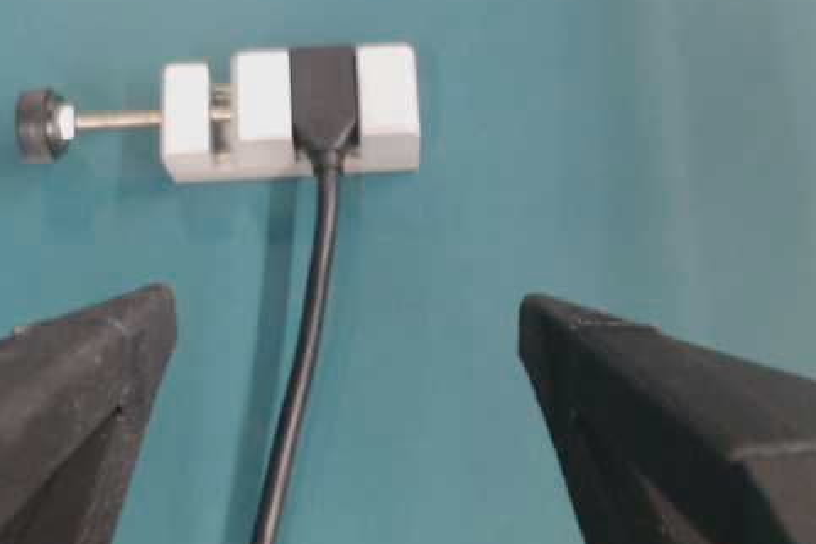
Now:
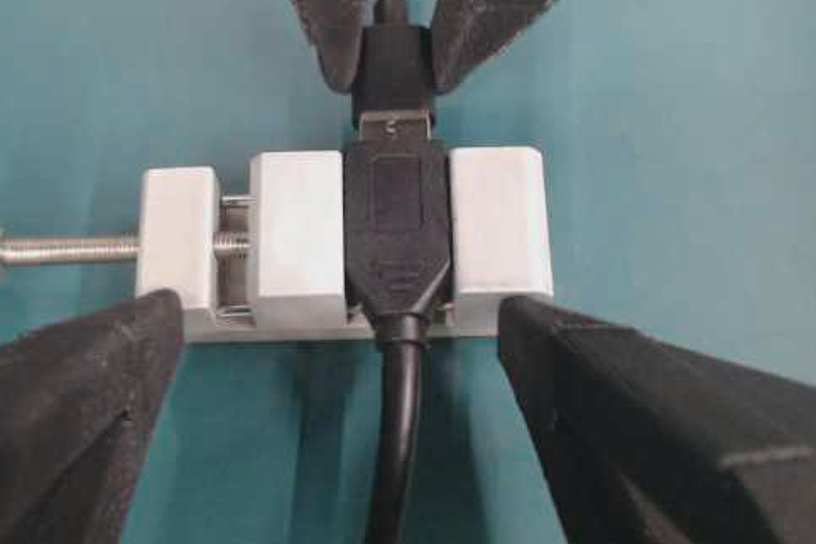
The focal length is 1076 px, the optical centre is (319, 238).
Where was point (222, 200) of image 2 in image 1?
[213, 86]
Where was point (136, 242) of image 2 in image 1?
[160, 115]
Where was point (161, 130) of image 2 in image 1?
[171, 48]
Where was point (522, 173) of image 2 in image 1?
[402, 60]
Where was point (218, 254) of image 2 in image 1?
[213, 119]
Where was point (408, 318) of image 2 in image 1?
[331, 152]
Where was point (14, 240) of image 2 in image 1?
[83, 114]
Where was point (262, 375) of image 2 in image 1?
[243, 201]
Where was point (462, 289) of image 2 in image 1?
[364, 133]
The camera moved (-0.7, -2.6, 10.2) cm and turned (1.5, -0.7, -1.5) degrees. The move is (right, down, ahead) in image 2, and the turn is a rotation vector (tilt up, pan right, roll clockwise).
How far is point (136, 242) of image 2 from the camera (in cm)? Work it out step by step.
Match in image 1: (160, 115)
Lens distortion: small
Without the rotation = (160, 115) rotated by (-1.5, 0.7, 1.5) degrees = (177, 140)
Disparity in y = 140 − 242 = -102 px
Pixels from centre = 140 − 238 = -98 px
Depth = (focal length × move down − pixels from centre × move ahead) ÷ disparity = (1076 × (-2.6) − (-98) × 10.2) ÷ (-102) = (-2797.6 − (-999.6)) ÷ (-102) = -1798 ÷ (-102) = 17.6 cm
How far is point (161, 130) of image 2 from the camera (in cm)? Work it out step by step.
Match in image 1: (171, 48)
Lens distortion: small
Without the rotation = (171, 48) rotated by (-1.5, 0.7, 1.5) degrees = (190, 74)
Disparity in y = 74 − 130 = -56 px
Pixels from centre = 74 − 238 = -164 px
Depth = (focal length × move down − pixels from centre × move ahead) ÷ disparity = (1076 × (-2.6) − (-164) × 10.2) ÷ (-56) = (-2797.6 − (-1672.8)) ÷ (-56) = -1124.8 ÷ (-56) = 20.1 cm
